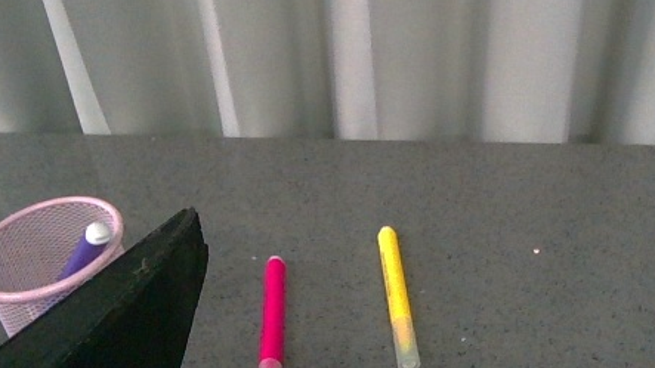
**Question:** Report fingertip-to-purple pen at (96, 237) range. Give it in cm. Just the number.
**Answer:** 33.8

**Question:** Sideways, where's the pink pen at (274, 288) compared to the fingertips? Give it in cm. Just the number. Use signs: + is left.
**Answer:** 9.7

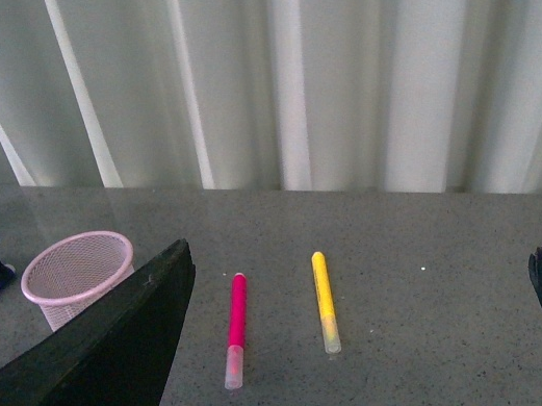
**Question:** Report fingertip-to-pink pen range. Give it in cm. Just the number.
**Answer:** 39.7

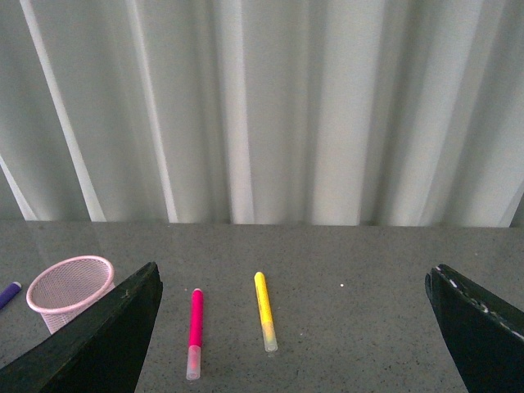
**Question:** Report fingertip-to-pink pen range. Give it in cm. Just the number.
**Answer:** 39.2

